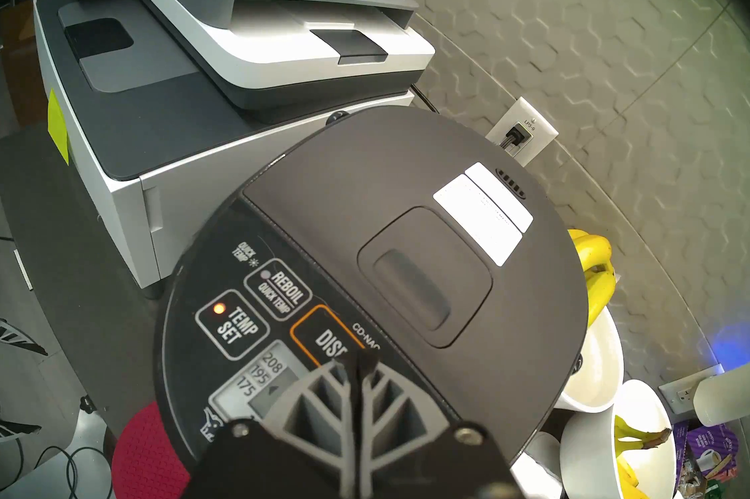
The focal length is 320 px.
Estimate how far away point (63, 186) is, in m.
0.416
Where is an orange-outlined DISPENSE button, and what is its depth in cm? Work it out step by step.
Location: (319, 331)
Edge pixels: (307, 355), (342, 322)
Size in pixels = √((342 - 307)² + (355 - 322)²) = 48 px
Physical size ≈ 1.8 cm
Distance from the camera = focal length × physical size / size in pixels = 320 × 1.8 / 48 = 12.0 cm
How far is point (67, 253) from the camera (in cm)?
38.4
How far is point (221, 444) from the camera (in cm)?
7.0
